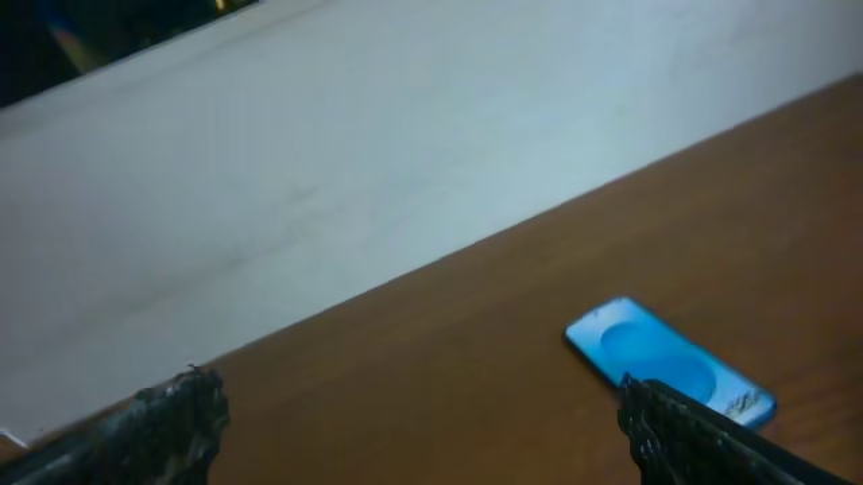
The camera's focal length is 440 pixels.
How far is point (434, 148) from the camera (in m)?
0.586
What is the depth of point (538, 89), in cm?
58.4
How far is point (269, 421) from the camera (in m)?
0.486
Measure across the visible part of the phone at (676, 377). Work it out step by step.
Real span ≈ 15.8 cm
Opposite edges: (584, 315), (748, 426)
Apparent span = √((748 - 584)² + (426 - 315)²) = 198 px
